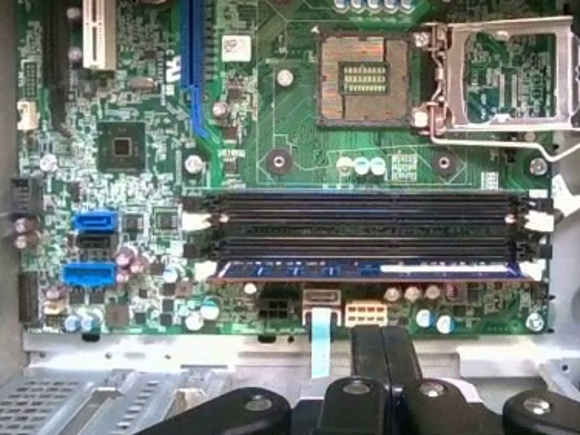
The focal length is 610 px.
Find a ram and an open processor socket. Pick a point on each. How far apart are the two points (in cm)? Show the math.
Ram: pixel (367, 269), depth ≈ 26.2 cm
Open processor socket: pixel (361, 74), depth ≈ 27.6 cm
Offset across the image ≈ 8.5 cm
Depth offset = 27.6 - 26.2 = 1.4 cm
Distance = √(offset across the image² + depth offset²) = √(8.5² + 1.4²) = 8.6 cm
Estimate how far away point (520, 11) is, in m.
0.276
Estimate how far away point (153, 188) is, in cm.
28.0
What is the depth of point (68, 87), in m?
0.276
